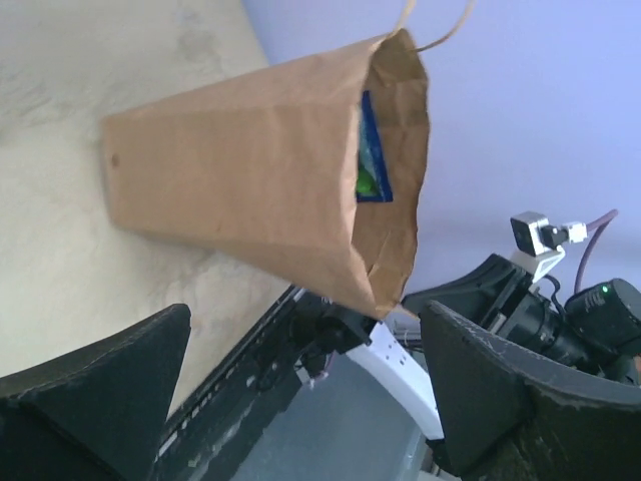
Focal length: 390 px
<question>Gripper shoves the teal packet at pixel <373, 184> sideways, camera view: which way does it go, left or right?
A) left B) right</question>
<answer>B)</answer>
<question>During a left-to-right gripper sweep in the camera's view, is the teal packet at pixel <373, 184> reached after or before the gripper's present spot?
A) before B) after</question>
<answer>B)</answer>
